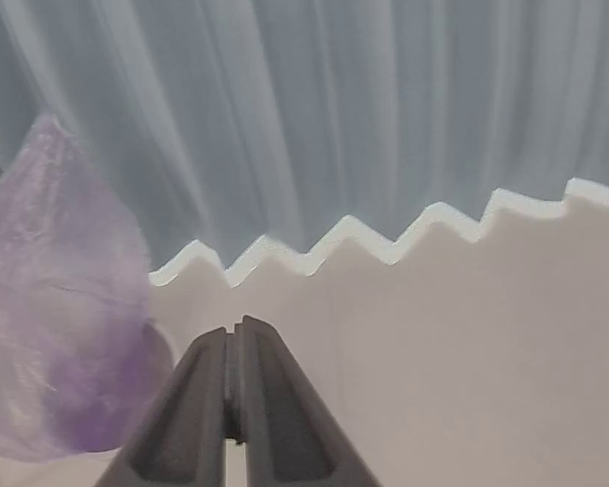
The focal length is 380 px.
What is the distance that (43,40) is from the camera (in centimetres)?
47.8

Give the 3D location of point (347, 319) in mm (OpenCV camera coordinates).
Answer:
(82, 145, 755)

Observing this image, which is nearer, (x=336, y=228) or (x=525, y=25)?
(x=525, y=25)

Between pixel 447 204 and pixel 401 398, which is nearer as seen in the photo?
pixel 401 398

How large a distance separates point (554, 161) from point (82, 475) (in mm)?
1097

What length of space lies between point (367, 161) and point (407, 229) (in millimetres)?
202

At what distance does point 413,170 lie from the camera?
28.80 inches

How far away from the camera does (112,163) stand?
68.4cm

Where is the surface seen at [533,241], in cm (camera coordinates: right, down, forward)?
(47.4, 1.7, 76.3)

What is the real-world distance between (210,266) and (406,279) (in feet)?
1.439

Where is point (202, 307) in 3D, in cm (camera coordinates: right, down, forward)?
(-21.8, 14.5, 83.5)

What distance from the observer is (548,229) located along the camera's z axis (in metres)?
0.769

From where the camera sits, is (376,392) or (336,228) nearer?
(376,392)

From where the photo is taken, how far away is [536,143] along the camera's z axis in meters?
0.694

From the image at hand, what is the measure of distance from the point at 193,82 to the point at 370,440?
25.85 inches

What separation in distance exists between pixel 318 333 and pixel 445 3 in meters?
0.614

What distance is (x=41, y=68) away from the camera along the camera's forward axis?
513 mm

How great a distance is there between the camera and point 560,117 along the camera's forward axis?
0.651 metres

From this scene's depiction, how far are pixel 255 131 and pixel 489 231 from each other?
0.535m

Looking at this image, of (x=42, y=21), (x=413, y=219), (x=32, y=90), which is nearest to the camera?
(x=42, y=21)

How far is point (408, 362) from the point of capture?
678 mm

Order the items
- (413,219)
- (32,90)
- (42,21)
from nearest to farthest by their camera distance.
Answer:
(42,21)
(32,90)
(413,219)

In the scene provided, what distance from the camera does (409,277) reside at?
0.783 m
